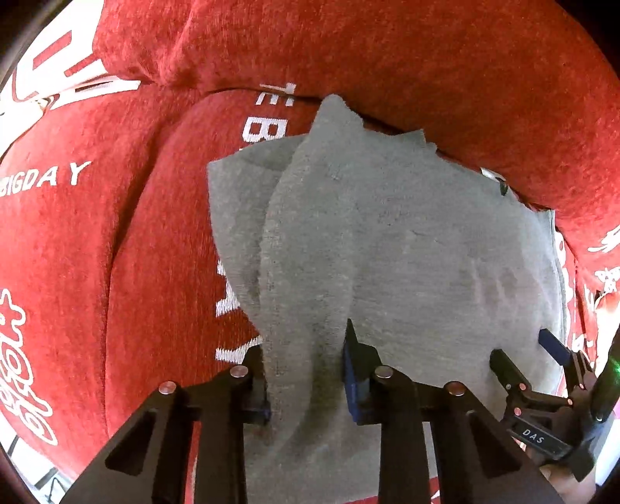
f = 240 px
**Report the depth value at the grey garment located at (407,252). Measure in inches. Return JSON.**
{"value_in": 6.8}

**i need the depth for point (436,331)
Measure in inches. Return JSON.**
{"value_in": 6.4}

**Based on this photo, what's the distance between the grey garment located at (407,252) and point (242,407)? Measure in inches. Return JSON.**
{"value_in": 6.0}

**What's the distance from my viewpoint to point (467,273)? Measure in inches. Return JSON.**
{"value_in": 7.0}

